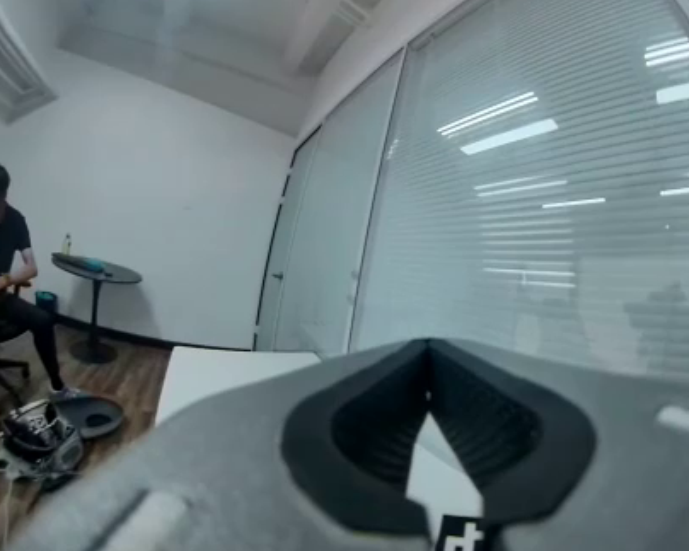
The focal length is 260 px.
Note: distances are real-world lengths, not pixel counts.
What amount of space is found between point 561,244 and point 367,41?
2.145m

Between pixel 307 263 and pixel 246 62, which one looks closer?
pixel 307 263

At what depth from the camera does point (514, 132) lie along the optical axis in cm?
49.0

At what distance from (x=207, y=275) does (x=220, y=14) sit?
2.874 metres

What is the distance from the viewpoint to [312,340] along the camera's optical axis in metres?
1.357

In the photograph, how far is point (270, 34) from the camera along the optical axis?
2.249 m

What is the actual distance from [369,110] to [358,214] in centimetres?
65.4

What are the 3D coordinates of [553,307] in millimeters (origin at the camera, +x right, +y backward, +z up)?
(391, -399, -83)

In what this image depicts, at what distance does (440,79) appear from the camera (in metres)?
0.764

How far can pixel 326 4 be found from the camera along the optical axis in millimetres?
1616

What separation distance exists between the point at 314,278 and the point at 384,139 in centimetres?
82.2

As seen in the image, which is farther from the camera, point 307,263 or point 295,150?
point 295,150

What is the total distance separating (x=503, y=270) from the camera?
508mm

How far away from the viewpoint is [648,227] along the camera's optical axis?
0.238m

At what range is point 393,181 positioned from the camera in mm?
938

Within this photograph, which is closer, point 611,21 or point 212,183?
point 611,21

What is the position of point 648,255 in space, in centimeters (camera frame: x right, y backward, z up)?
(48.7, -24.1, 0.0)

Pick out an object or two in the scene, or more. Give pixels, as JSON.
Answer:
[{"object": "small round side table", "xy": [96, 273]}]
